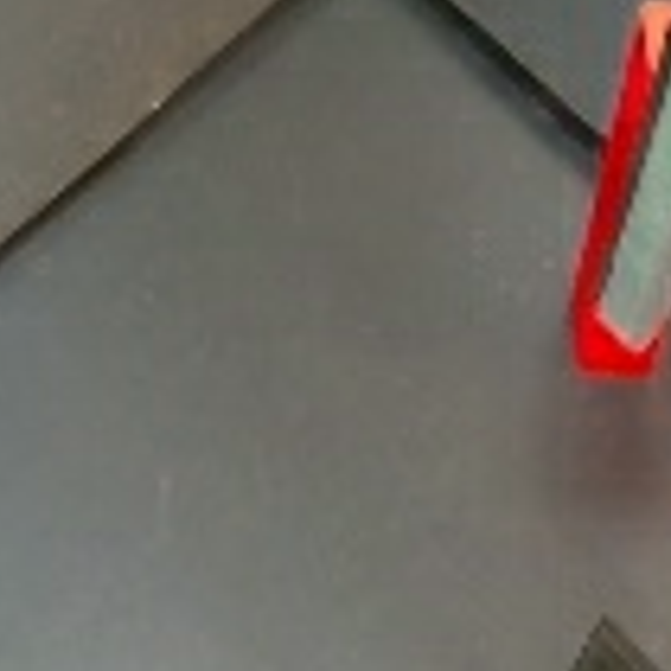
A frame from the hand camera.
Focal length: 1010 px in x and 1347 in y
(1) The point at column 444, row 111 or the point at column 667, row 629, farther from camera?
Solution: the point at column 444, row 111
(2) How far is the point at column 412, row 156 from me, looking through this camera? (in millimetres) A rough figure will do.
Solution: 363 mm
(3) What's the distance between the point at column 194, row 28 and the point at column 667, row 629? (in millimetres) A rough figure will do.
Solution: 223 mm
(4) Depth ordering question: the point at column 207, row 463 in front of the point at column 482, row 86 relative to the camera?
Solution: yes
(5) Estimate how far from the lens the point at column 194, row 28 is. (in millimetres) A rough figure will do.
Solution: 367 mm
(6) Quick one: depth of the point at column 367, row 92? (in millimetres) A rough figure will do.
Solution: 375 mm
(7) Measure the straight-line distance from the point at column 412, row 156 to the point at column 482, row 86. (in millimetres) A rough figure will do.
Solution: 38 mm
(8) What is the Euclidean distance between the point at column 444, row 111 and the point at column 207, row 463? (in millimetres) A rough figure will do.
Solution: 135 mm
